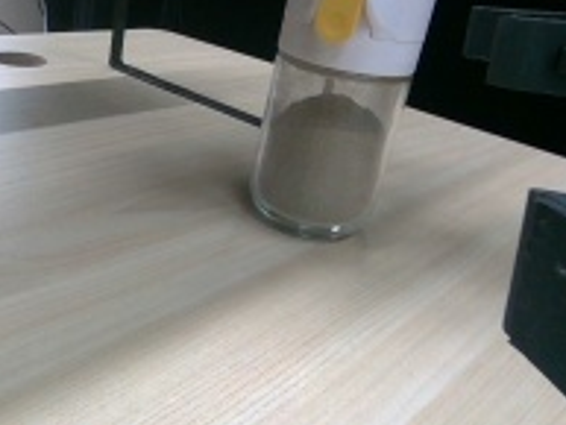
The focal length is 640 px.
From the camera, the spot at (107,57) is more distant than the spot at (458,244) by 23.8cm.
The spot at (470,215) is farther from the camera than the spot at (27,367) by 23.1cm.
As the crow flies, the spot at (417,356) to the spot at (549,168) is 37.1cm.
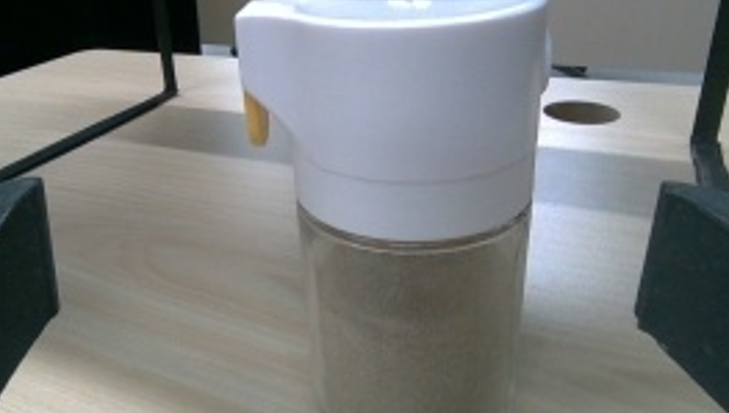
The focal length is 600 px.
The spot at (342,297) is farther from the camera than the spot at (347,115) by 2.8cm.
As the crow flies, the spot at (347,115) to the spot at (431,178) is 2.2cm.
